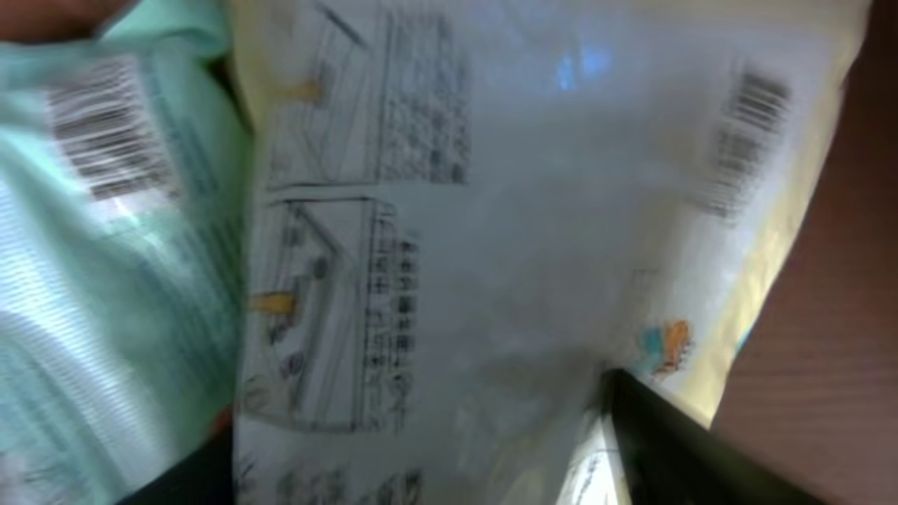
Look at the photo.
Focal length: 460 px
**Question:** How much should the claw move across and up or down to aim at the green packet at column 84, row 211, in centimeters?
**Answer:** You'd go 6.6 cm to the left and 4.3 cm up.

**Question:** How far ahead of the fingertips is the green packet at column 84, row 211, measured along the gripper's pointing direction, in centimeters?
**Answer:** 0.6 cm or so.

